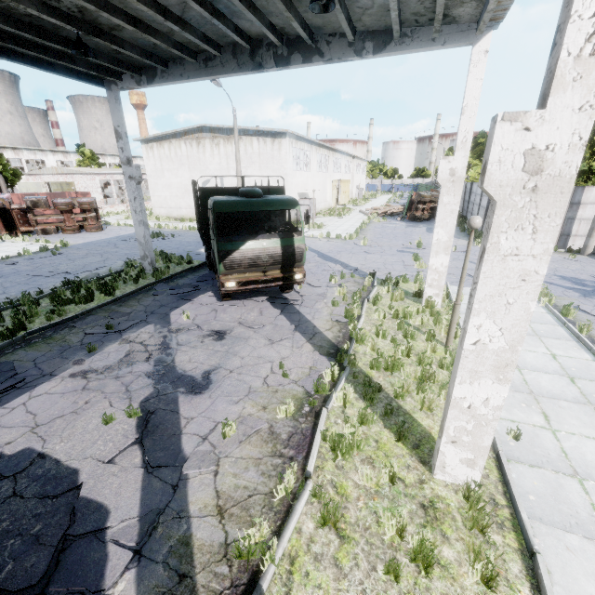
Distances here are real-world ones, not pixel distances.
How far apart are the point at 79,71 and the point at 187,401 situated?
13.0 metres

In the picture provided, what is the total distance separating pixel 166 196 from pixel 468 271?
99.5 feet

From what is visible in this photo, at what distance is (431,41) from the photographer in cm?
809

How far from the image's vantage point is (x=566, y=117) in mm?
2693

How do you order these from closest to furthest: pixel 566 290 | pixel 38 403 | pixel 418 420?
pixel 418 420 < pixel 38 403 < pixel 566 290

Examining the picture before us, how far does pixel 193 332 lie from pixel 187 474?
4848mm

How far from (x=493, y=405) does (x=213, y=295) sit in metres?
9.91

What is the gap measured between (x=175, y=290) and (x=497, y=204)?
11714mm

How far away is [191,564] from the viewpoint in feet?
11.7

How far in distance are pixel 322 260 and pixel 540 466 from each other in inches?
512

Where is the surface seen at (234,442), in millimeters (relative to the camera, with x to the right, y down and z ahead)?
(-1090, 2527, 5168)

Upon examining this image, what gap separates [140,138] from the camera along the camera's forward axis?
99.2 ft

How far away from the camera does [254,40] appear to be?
9.54m

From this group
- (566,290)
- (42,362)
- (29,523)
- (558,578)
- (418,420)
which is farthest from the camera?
(566,290)

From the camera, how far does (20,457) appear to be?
497cm

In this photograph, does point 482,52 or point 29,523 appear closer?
point 29,523

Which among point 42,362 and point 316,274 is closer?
point 42,362

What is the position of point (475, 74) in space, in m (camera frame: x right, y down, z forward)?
(4.81, -6.01, 8.03)

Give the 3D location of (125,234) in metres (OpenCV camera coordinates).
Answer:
(-14.25, -5.21, 24.72)

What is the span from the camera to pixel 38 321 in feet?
32.0

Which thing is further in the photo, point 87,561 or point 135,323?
point 135,323

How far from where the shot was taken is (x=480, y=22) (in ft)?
23.6

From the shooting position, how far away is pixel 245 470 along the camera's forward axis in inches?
186
